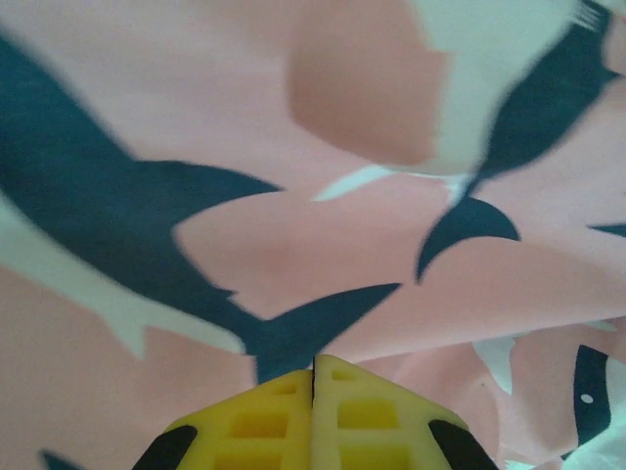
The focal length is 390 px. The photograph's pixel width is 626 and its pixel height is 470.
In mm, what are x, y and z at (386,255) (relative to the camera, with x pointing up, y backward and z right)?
(-8, -162, 33)

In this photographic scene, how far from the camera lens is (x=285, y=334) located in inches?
5.97

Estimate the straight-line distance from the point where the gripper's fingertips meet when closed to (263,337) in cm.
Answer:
5.8

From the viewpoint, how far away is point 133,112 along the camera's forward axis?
0.340ft

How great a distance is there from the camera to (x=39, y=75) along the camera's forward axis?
0.093 m

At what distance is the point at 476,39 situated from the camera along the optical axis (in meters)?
0.140

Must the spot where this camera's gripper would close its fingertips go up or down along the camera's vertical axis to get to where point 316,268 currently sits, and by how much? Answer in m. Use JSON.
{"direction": "up", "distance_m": 0.022}

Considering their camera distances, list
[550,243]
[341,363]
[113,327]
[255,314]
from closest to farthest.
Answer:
[341,363]
[113,327]
[255,314]
[550,243]

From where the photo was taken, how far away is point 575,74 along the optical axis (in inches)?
6.57

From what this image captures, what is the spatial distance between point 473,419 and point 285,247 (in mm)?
152

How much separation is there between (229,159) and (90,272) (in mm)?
53

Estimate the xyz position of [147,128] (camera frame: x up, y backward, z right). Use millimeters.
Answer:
(30, -106, -45)

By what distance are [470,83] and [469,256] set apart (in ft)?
0.246

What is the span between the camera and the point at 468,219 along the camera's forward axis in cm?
17.1

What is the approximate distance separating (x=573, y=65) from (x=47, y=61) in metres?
0.194

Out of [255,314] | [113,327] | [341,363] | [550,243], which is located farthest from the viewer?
[550,243]

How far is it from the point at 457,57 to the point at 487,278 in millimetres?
101

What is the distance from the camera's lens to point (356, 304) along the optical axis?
0.534 ft

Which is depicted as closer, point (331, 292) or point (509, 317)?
point (331, 292)

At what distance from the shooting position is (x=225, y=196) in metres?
0.122

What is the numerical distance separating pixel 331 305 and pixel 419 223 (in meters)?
0.050

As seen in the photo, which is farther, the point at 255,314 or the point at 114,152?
the point at 255,314

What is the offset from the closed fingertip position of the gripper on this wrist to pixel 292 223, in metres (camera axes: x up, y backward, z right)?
(0.039, -0.043, -0.007)

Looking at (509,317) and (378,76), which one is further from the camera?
(509,317)

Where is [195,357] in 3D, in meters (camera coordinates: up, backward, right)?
(-0.044, -0.139, -0.041)

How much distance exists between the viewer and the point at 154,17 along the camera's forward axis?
98 mm

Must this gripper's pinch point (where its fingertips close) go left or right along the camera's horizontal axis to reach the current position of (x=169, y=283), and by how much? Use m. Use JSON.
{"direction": "left", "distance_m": 0.046}
